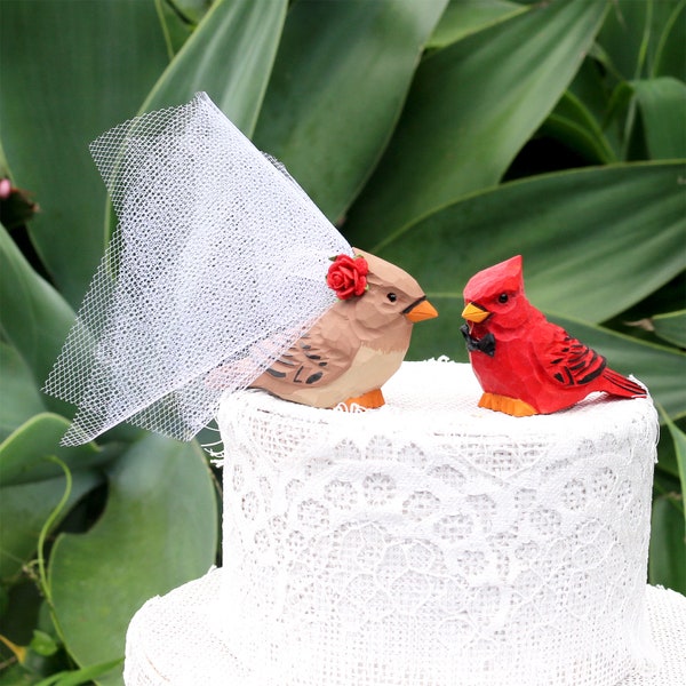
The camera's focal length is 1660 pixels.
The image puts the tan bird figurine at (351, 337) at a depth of 58.1 cm.
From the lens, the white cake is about 54.5 cm away.
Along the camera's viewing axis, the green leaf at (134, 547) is 76.5 cm out.
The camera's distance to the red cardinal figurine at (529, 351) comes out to 57.9 cm.
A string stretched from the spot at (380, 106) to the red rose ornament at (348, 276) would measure 27.8 cm.
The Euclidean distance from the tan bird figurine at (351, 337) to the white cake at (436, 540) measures 8.0 cm.
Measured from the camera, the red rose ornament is 57.9 cm away.
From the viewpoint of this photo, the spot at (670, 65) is 99.8 cm away.
